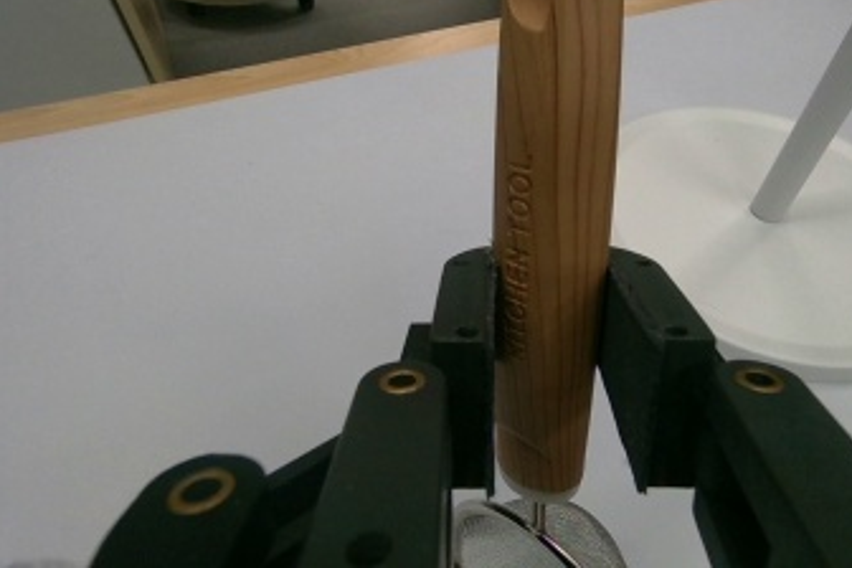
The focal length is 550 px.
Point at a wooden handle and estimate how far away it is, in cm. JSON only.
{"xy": [559, 79], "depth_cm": 8.1}
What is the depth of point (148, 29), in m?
1.384
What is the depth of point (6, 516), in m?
0.201
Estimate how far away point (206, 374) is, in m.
0.243
